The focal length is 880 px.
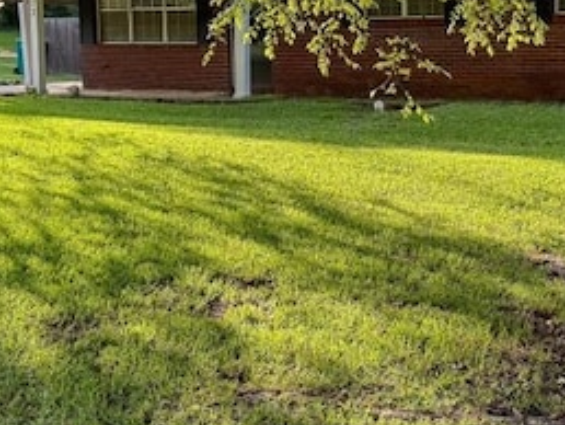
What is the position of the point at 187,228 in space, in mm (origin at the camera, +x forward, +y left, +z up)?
(5705, 572, -93)

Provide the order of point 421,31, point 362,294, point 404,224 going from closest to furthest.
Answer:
point 362,294, point 404,224, point 421,31

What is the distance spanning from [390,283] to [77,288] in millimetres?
1537

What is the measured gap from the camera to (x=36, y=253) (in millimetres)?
5269

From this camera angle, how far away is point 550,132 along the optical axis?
30.8ft

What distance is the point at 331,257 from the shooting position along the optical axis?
16.3 feet

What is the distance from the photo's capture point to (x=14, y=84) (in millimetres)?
20941

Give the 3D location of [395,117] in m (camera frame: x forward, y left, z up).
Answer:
(11.40, -1.47, 1.24)

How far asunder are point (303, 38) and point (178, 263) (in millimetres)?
10161

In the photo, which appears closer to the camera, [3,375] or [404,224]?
[3,375]

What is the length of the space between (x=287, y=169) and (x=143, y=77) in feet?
33.8

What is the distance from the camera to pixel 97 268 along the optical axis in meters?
4.93

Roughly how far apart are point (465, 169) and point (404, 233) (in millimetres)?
2163

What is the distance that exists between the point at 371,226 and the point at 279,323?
1.74 meters

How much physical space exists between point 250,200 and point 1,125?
5.61 m

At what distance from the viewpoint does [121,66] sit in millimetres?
17538

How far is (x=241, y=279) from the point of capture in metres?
4.66

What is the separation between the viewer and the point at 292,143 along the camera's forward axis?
9111 mm

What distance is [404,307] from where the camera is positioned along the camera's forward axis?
4104 millimetres

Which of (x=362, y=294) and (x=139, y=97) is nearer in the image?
(x=362, y=294)

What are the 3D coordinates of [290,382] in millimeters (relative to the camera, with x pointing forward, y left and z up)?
(3376, -40, -623)

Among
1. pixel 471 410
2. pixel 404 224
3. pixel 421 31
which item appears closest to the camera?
pixel 471 410

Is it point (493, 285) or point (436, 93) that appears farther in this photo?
point (436, 93)
